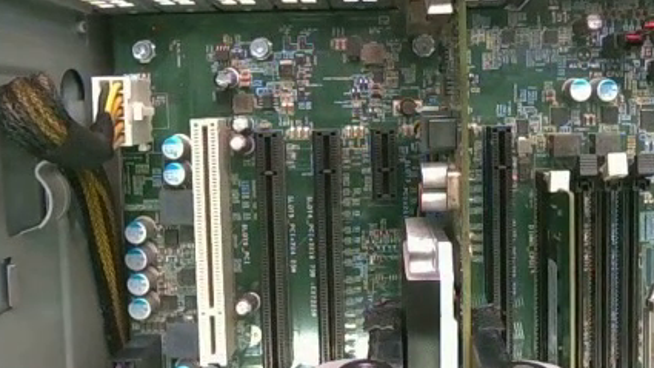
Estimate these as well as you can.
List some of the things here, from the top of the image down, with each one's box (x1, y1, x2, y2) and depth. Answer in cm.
1. blue silver capacitor: [591, 79, 620, 103], 21.9 cm
2. white expansion slot: [191, 119, 234, 366], 20.9 cm
3. black expansion slot: [482, 126, 516, 353], 21.7 cm
4. black expansion slot: [311, 129, 345, 362], 21.5 cm
5. black expansion slot: [369, 129, 400, 202], 21.7 cm
6. blue silver capacitor: [160, 134, 191, 162], 21.1 cm
7. blue silver capacitor: [163, 162, 192, 188], 21.2 cm

